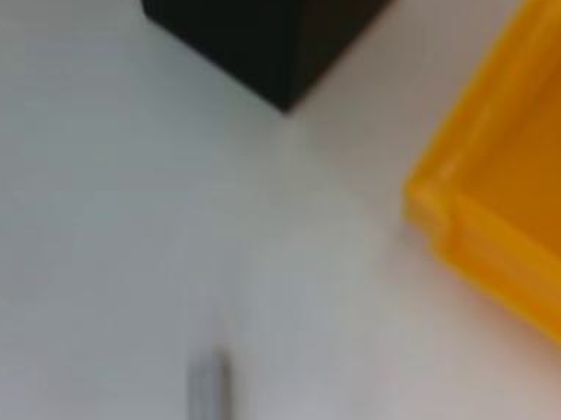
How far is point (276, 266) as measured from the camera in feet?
0.992

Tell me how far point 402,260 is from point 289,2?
0.101 m

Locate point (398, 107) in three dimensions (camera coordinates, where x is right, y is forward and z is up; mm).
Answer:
(43, 324, 38)

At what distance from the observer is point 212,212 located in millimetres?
308

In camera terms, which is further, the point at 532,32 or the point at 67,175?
the point at 67,175

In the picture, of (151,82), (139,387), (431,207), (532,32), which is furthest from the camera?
(151,82)

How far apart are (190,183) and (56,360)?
0.248 feet

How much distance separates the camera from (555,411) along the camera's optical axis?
29.1 cm

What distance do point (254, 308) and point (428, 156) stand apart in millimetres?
87

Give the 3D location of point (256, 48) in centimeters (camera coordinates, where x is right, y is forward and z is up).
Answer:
(-0.8, 29.3, 5.4)

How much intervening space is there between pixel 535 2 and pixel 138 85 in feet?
0.527

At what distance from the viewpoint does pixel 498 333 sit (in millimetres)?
298

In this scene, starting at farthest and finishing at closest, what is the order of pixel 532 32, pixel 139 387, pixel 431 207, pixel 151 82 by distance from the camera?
pixel 151 82
pixel 139 387
pixel 431 207
pixel 532 32

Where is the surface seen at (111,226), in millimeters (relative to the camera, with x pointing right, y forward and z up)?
(-59, 304, -6)

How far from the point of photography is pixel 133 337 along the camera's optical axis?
0.292 m

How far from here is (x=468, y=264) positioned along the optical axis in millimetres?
271

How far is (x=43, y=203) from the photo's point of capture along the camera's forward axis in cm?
30.6

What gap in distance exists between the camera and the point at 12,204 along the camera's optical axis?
1.003ft

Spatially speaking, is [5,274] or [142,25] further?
[142,25]

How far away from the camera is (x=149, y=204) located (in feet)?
1.010

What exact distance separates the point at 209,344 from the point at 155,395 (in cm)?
2.4

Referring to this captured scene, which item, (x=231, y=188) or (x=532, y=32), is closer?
(x=532, y=32)

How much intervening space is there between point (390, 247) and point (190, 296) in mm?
70
